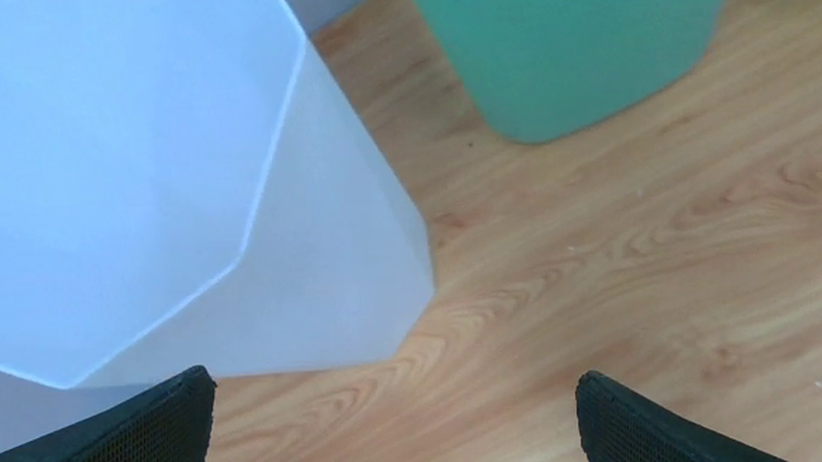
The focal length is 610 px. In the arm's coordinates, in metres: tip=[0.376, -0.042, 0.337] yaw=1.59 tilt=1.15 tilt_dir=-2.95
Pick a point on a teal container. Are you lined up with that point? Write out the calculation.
Teal container: at (570, 34)
Going straight down, the gripper lands at: (553, 430)
Error right in the image: about 0.037 m
Error up in the image: about 0.209 m
Image right, in the arm's axes = (cos(yaw), sin(yaw)) = (cos(1.59), sin(1.59)) = (-0.019, 1.000)
Image up, in the arm's axes = (-sin(yaw), cos(yaw)) = (-1.000, -0.019)
Move = error right * image right + error up * image up = 0.037 * (-0.019, 1.000) + 0.209 * (-1.000, -0.019) = (-0.210, 0.033) m
Goal = tip + move = (0.376, -0.042) + (-0.210, 0.033) = (0.166, -0.009) m
Distance to move = sqrt((-0.210)^2 + 0.033^2) = 0.213 m
Lined up (within 0.02 m)? 0.213 >= 0.02, so no
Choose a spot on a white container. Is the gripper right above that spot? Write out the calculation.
White container: at (158, 221)
Going straight down, the gripper lands at: (553, 430)
Error right in the image: about -0.252 m
Error up in the image: about 0.139 m
Image right, in the arm's axes = (cos(yaw), sin(yaw)) = (cos(1.59), sin(1.59)) = (-0.019, 1.000)
Image up, in the arm's axes = (-sin(yaw), cos(yaw)) = (-1.000, -0.019)
Move = error right * image right + error up * image up = -0.252 * (-0.019, 1.000) + 0.139 * (-1.000, -0.019) = (-0.134, -0.255) m
Goal = tip + move = (0.376, -0.042) + (-0.134, -0.255) = (0.242, -0.297) m
Distance to move = sqrt((-0.134)^2 + (-0.255)^2) = 0.288 m
Lined up (within 0.02 m)? 0.288 >= 0.02, so no
